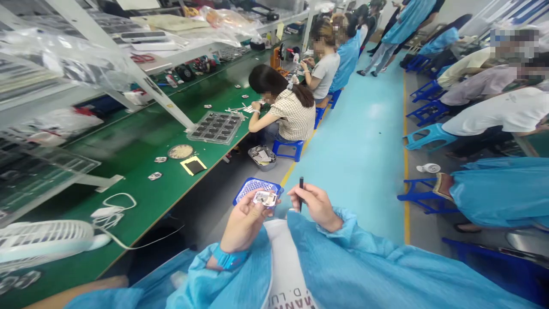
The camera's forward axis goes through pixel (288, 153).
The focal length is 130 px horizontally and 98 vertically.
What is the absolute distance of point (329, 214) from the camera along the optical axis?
0.26 meters

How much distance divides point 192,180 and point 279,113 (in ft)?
2.13

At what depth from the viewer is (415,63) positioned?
315.0 cm

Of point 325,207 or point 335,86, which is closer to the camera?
point 325,207

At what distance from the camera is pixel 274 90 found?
74.1cm

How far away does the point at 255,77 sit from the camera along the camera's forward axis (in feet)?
2.31

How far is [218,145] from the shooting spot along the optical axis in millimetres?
778

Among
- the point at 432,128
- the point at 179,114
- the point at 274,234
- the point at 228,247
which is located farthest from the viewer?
the point at 432,128

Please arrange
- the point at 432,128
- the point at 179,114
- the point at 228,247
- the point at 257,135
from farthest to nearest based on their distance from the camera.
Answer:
the point at 432,128 → the point at 257,135 → the point at 179,114 → the point at 228,247

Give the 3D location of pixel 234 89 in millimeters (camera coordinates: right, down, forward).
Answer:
(-471, -742, 1166)

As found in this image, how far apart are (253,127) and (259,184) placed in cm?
51.7

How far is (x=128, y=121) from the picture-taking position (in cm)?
84.6

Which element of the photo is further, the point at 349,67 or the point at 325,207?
the point at 349,67

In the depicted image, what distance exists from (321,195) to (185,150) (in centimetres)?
80.0

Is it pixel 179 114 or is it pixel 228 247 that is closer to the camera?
pixel 228 247

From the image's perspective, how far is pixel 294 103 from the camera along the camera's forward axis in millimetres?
749

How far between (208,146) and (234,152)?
776 millimetres

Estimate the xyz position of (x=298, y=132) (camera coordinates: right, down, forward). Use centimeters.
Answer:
(7.3, -19.8, 98.1)

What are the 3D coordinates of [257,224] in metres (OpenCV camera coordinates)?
(-0.068, 0.206, 0.290)

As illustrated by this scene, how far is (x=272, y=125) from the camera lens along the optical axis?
3.768ft

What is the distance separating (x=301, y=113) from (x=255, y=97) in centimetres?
49.5

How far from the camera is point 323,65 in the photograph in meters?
1.08

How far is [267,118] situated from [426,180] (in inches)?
81.30
